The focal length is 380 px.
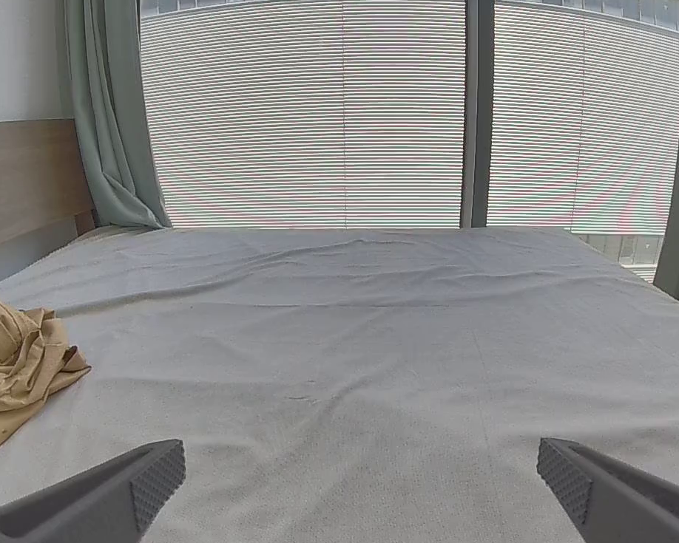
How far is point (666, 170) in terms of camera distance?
128.9 centimetres

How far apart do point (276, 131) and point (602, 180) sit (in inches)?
52.99

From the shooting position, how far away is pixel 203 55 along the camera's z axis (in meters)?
1.346

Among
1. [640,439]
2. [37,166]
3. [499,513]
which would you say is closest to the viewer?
[499,513]

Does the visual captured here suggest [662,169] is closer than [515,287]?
No

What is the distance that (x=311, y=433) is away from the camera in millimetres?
472

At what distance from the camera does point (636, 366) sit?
21.03 inches

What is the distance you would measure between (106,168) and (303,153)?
2.611 feet

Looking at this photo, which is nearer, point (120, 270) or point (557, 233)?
point (120, 270)

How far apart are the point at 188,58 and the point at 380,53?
0.763 meters

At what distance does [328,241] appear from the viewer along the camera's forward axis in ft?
4.227

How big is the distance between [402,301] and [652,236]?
1398 millimetres

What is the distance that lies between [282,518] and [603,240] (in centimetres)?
164.8

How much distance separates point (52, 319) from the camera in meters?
0.617

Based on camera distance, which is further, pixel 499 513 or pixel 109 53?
pixel 109 53

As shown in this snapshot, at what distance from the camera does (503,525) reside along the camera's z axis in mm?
322

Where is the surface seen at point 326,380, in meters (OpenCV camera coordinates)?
(-0.020, 0.166, 0.576)

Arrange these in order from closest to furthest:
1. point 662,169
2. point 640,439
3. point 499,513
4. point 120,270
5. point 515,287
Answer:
point 499,513
point 640,439
point 515,287
point 120,270
point 662,169

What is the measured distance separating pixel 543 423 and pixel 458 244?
81.8cm

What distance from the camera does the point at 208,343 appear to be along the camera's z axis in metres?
0.685

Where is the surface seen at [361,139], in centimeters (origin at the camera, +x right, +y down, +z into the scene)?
(8.3, -52.1, 145.9)

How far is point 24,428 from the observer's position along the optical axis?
17.74 inches

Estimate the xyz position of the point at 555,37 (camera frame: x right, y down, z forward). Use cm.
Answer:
(82.0, -89.2, 118.2)
